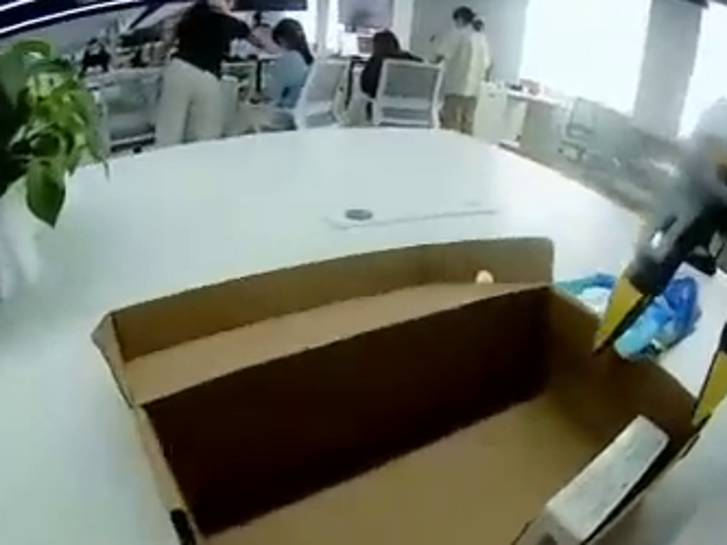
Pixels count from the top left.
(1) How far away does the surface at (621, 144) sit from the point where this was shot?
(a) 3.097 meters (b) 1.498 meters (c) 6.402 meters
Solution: (a)
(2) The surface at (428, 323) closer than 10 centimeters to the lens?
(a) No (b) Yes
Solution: (a)
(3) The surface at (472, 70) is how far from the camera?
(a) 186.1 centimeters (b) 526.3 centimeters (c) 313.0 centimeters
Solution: (c)
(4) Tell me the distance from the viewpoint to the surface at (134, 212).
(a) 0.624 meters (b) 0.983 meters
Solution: (a)
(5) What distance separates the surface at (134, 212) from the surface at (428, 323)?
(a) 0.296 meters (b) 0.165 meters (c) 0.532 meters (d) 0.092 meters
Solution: (c)
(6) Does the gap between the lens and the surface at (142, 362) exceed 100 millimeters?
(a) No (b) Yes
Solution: (b)
